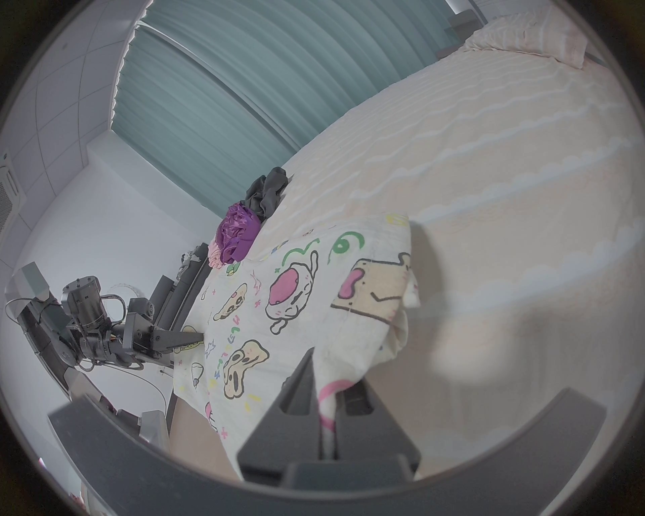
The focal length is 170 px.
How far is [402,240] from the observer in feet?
0.235

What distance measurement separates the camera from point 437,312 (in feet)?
0.286

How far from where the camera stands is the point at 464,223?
102 mm

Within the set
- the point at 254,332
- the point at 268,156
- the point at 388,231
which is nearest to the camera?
the point at 388,231

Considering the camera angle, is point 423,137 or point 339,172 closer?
point 423,137

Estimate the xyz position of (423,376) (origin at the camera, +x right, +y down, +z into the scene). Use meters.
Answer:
(0.053, 0.062, 0.072)

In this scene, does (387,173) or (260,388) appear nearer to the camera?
(260,388)

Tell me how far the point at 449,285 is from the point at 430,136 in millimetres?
218

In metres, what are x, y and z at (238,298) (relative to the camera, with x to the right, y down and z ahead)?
(-0.085, 0.041, 0.165)

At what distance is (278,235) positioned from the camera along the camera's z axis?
0.350 meters

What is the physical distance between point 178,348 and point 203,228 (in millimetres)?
2491

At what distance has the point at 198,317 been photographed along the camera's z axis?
188 mm

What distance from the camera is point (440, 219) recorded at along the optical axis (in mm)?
118

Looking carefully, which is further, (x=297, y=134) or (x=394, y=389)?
(x=297, y=134)

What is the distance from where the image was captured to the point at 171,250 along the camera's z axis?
191.7 centimetres

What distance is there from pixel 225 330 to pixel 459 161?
280mm

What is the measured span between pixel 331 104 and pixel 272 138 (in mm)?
611

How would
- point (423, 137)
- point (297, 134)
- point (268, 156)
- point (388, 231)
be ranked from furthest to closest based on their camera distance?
1. point (268, 156)
2. point (297, 134)
3. point (423, 137)
4. point (388, 231)

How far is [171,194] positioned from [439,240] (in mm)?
2840

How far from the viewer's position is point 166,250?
1.863 meters

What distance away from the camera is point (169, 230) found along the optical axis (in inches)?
71.98

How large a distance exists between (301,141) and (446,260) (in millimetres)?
1665

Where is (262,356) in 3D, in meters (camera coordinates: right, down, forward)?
(-0.038, 0.063, 0.099)
